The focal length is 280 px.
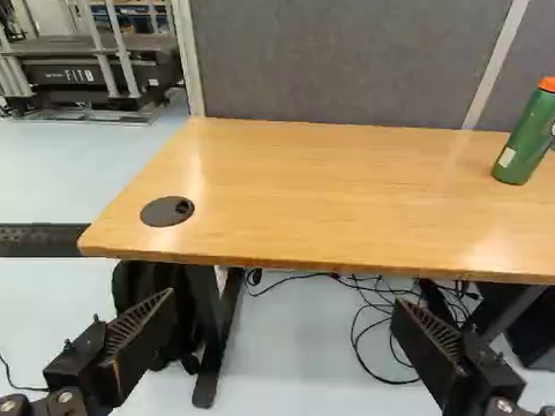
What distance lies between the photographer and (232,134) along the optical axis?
2.627 ft

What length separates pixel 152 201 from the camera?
51.8 centimetres

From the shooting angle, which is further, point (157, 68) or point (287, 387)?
point (157, 68)

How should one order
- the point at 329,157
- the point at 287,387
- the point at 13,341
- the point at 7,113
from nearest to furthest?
the point at 329,157 → the point at 287,387 → the point at 13,341 → the point at 7,113

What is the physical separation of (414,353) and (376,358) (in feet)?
3.167

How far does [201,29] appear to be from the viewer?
0.781 m

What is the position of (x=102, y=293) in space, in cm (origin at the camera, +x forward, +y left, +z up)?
(119.1, 77.8, -38.0)

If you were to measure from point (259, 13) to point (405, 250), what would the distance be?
0.699m

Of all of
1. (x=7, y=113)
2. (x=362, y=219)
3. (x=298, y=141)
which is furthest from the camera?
(x=7, y=113)

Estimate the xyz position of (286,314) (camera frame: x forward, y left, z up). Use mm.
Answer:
(1100, -37, -442)

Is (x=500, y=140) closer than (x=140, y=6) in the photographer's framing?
Yes

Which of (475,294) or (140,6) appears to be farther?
(140,6)

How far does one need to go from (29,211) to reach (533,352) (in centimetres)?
257.7

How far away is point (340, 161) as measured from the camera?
676mm

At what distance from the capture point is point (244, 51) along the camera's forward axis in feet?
2.648

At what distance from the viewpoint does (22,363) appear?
0.936 m

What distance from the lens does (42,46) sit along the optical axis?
8.439 feet

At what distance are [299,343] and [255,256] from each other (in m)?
0.739

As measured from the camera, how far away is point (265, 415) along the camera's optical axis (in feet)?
2.617

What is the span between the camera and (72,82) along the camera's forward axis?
2638 mm

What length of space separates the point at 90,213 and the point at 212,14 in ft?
4.682

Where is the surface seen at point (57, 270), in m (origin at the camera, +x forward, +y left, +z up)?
(1.303, 1.061, -0.301)

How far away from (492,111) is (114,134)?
2.845 meters
